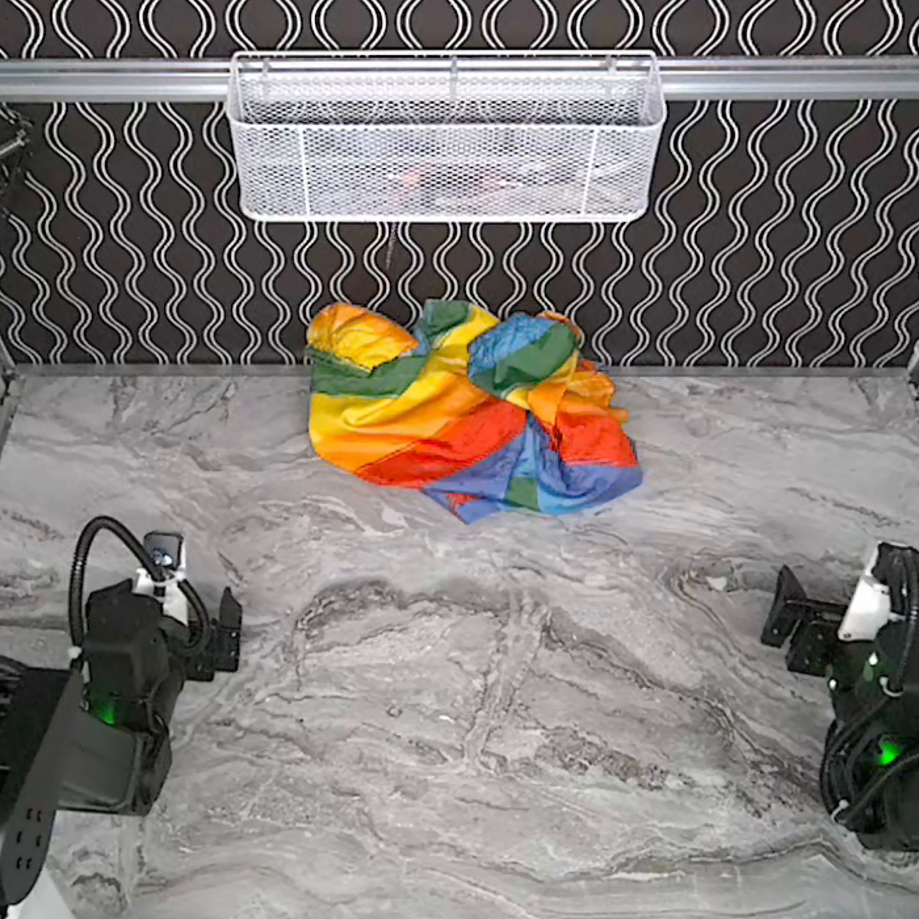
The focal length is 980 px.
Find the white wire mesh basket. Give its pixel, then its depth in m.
(440, 142), 0.616 m
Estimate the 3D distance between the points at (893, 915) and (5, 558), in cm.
91.7
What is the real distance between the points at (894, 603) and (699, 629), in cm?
18.5
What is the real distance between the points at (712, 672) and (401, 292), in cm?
55.8
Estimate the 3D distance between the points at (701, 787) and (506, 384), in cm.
47.9
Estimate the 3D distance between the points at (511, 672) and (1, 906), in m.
0.578
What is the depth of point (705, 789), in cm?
89.4
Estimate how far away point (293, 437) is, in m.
1.156
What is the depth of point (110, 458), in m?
1.139
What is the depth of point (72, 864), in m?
0.852
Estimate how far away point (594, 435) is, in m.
1.049
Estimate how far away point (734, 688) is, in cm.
95.5
